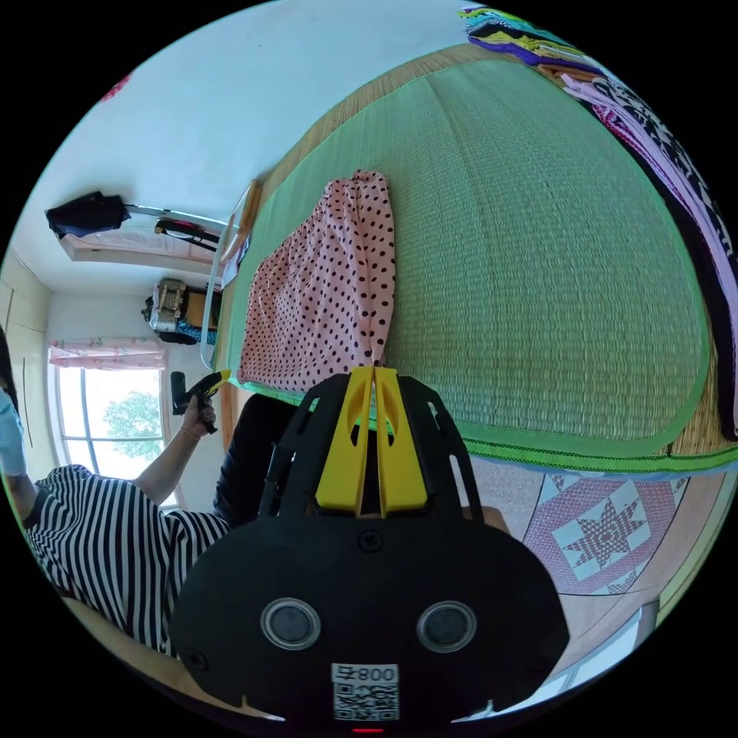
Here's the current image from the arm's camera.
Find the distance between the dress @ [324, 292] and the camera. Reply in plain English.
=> Maybe 15.6 inches.
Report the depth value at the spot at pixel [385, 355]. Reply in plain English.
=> Roughly 12.0 inches from the viewpoint.
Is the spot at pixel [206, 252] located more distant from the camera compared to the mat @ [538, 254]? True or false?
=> true
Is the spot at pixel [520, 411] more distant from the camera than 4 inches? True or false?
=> true
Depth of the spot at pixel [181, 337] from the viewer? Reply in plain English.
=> Somewhere near 100.7 inches.
